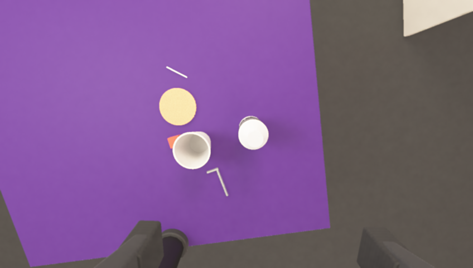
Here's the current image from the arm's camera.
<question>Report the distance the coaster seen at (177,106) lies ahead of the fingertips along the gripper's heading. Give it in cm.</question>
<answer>41.6 centimetres</answer>
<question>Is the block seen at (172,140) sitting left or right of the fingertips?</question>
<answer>left</answer>
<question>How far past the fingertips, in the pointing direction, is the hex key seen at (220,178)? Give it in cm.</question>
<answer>40.1 centimetres</answer>
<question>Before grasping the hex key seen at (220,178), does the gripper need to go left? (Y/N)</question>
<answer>Y</answer>
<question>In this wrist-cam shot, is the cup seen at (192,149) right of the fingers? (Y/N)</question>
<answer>N</answer>
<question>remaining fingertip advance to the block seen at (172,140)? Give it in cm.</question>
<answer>39.5 centimetres</answer>
